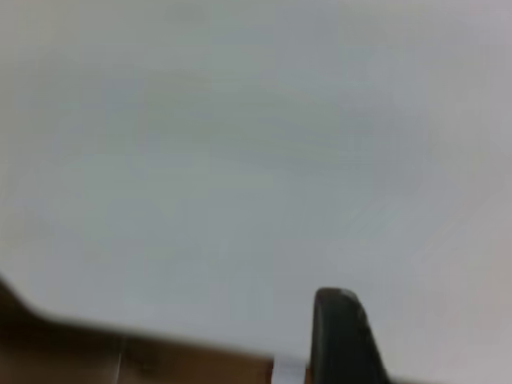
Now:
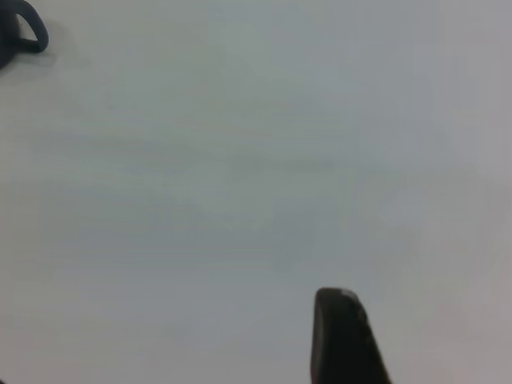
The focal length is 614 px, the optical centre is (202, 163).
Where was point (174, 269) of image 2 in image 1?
[175, 179]
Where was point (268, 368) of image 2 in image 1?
[267, 284]
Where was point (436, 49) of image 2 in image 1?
out of view
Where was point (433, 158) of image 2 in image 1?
[459, 71]
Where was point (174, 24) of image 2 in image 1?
out of view
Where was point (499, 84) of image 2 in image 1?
out of view
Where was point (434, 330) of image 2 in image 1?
[440, 255]
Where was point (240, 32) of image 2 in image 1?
out of view
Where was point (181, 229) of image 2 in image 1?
[184, 137]
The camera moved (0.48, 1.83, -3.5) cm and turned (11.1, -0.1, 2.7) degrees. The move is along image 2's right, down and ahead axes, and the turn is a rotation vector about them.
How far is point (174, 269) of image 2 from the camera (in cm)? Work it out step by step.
Match in image 1: (175, 179)
Lens distortion: small
Corrected for the turn = (175, 179) rotated by (-11.1, 0.1, -2.7) degrees = (179, 301)
Parallax in y = 301 − 269 = 32 px
Pixels from centre = 301 − 163 = 138 px
Depth = (focal length × move down − pixels from centre × move ahead) ÷ parallax = (614 × 1.83 − 138 × (-3.5)) ÷ 32 = (1123.62 − (-483)) ÷ 32 = 1606.62 ÷ 32 = 50.2 cm
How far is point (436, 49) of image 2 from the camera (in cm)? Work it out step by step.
Match in image 1: out of view, so can't triangulate
Depth ≈ 62.2 cm
